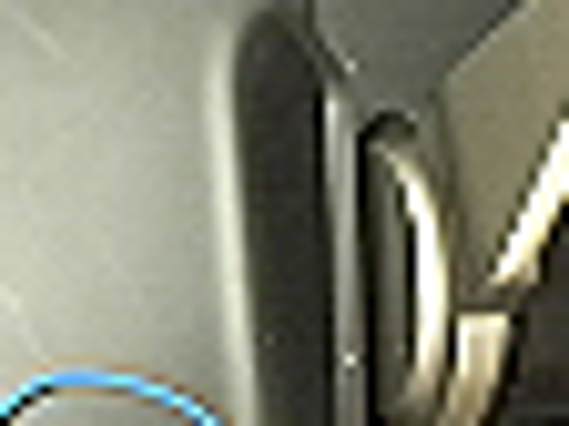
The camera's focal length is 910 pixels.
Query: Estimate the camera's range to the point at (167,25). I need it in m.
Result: 0.374 m
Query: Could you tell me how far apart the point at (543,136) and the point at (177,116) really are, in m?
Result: 0.159 m
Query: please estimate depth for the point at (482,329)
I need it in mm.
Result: 286 mm
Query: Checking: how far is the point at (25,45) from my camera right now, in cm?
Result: 36.1 cm
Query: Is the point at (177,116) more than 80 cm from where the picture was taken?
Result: No
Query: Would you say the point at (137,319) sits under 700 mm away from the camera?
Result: Yes
